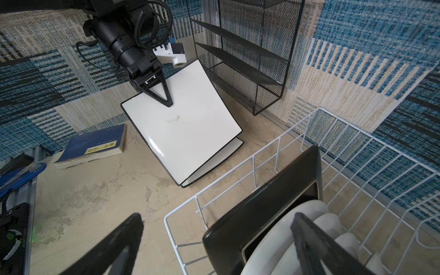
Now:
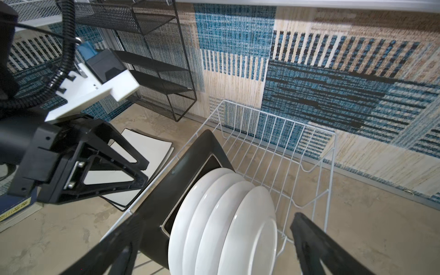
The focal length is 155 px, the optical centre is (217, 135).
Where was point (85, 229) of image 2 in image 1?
[148, 187]
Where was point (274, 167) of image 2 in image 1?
[370, 217]
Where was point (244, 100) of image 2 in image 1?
[349, 115]
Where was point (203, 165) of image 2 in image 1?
[303, 191]
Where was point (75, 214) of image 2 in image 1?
[143, 170]
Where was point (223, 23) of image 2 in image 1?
[371, 7]
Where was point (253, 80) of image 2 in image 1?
[380, 94]
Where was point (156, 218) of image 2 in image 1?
[239, 236]
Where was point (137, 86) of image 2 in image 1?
moved
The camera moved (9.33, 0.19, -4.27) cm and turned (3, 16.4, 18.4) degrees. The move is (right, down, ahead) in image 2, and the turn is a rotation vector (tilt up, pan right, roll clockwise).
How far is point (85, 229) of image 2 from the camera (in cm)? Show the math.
Same point in image 1: (148, 187)
Lens distortion: small, but non-square pixels can throw off triangulation
Depth by eye ≈ 39.2 cm
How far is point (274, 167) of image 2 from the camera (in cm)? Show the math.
Same point in image 1: (370, 217)
Lens distortion: small, but non-square pixels can throw off triangulation
Depth by eye ≈ 47.0 cm
